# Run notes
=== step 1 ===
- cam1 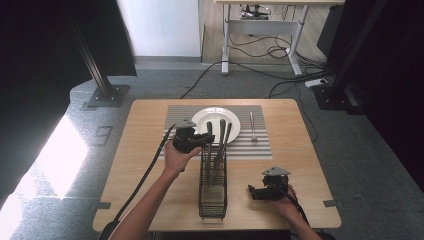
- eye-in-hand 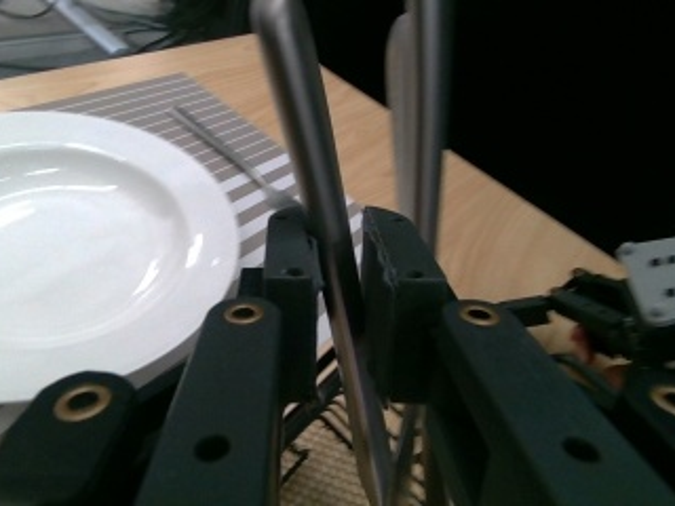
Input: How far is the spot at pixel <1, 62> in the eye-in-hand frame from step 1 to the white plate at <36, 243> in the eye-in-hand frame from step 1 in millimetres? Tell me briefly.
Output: Around 1576 millimeters, point to point.
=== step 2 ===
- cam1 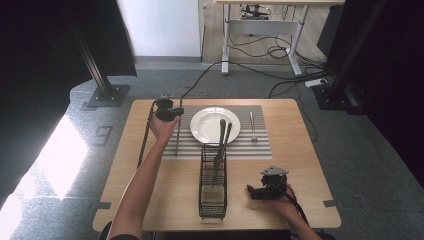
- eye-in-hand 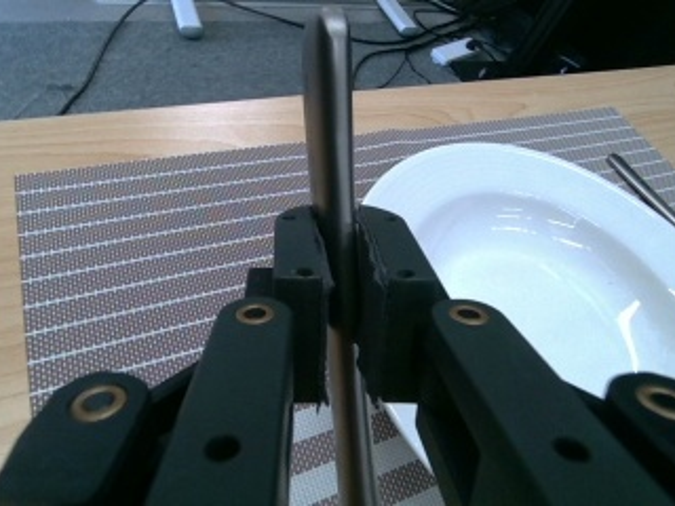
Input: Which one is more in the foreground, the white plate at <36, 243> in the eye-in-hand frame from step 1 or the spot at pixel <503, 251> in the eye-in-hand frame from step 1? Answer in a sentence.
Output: Pretty sure it's the white plate at <36, 243> in the eye-in-hand frame from step 1.
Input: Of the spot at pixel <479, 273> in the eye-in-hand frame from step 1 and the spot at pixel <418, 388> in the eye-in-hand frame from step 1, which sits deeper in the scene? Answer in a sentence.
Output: I'd go with the spot at pixel <479, 273> in the eye-in-hand frame from step 1.
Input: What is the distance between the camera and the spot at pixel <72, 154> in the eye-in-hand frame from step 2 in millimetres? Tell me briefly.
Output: 232 millimeters.
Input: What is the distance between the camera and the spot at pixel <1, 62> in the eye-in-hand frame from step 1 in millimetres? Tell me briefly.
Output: Estimated at 1396 millimeters.
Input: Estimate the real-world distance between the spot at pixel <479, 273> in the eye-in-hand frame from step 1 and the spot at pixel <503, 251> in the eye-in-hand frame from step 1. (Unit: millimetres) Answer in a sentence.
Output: I'd say 46 millimeters.
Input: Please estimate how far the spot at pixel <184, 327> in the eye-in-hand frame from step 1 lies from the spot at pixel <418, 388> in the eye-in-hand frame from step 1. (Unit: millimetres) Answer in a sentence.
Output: It's about 167 millimeters.
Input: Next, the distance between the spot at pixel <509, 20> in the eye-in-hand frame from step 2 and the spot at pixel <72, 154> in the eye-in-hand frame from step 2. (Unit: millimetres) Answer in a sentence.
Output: They're about 1792 millimeters apart.
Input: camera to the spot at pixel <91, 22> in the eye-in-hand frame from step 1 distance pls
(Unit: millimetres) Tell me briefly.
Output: Around 1693 millimeters.
